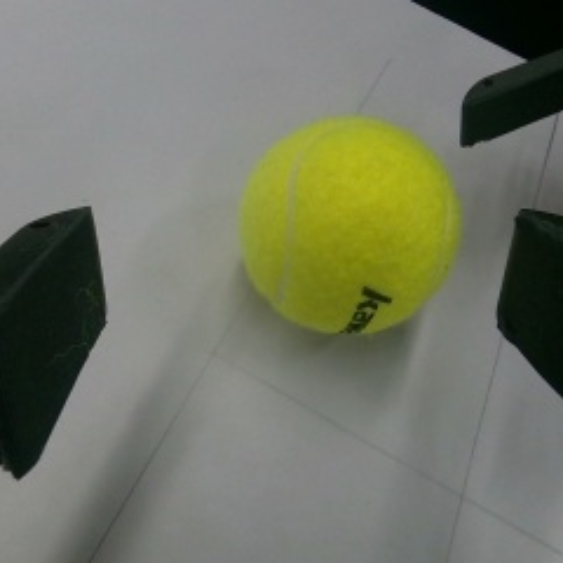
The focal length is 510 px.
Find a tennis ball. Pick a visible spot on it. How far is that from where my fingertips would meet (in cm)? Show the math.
Where the fingertips would meet: pixel (292, 259), depth ≈ 10.8 cm
Tennis ball: pixel (350, 205), depth ≈ 12.9 cm
Ahead = object depth − fingertip depth = 12.9 − 10.8 = 2.1 cm
Right of the fingertips ≈ 1.6 cm
Down from the fingertips ≈ -1.5 cm
Total distance = √(ahead² + right² + down²) = √(2.1² + 1.6² + (-1.5)²) = 3.0 cm
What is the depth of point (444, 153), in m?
0.241
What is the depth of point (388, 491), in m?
0.159
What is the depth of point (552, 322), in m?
0.088
